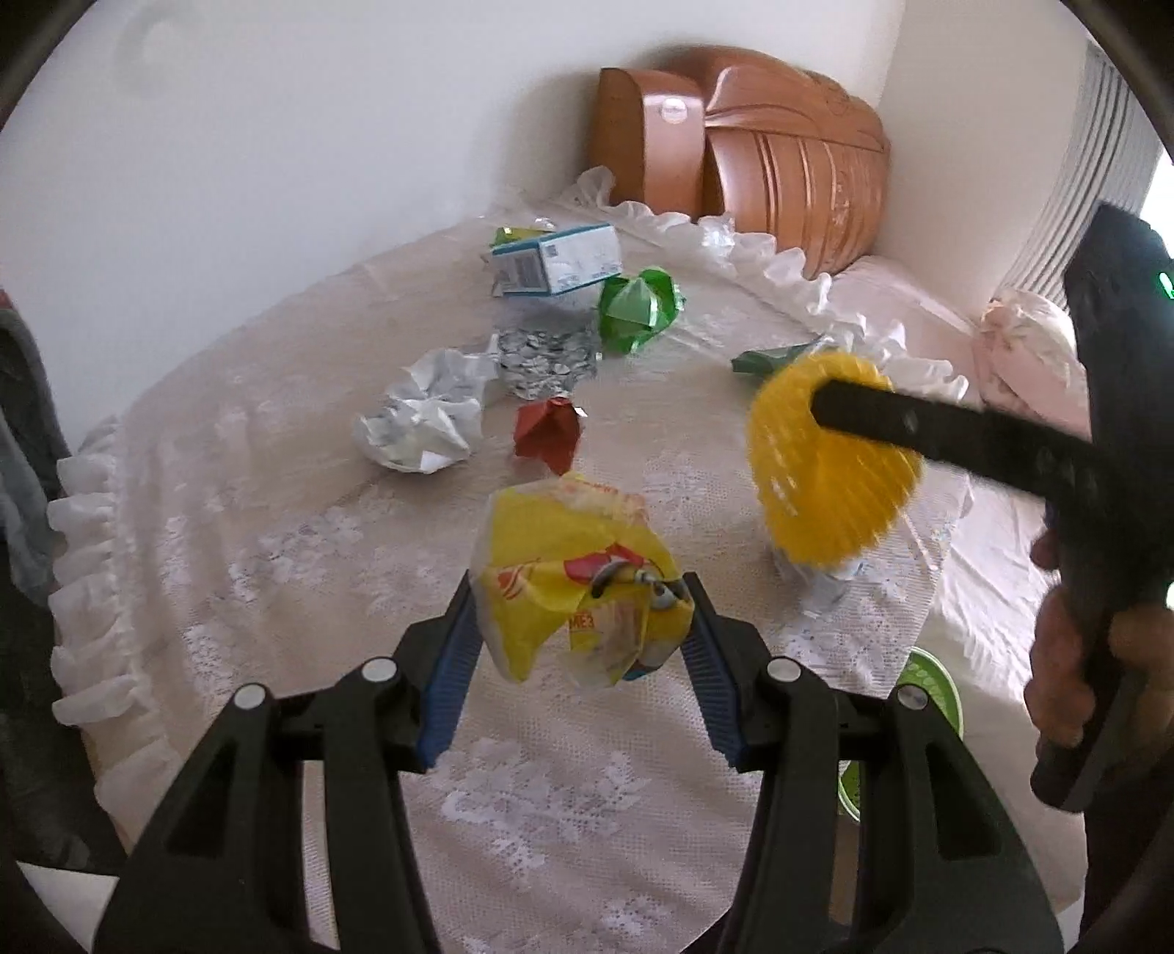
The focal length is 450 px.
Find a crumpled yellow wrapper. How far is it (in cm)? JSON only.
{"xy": [573, 588], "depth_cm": 9.0}
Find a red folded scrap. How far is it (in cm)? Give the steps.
Position in the image: (547, 437)
Edge pixels: (514, 427), (579, 440)
Span in pixels = √((579 - 514)² + (440 - 427)²) = 66 px
True span ≈ 3.6 cm
Depth = focal length · true span / span in pixels = 450 · 3.6 / 66 = 24.5 cm
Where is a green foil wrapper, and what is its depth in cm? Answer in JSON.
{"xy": [639, 309], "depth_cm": 25.7}
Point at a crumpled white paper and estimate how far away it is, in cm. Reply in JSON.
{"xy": [423, 423], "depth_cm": 21.6}
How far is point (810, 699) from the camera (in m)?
0.064
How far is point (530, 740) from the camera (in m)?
0.175
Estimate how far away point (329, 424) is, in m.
0.269
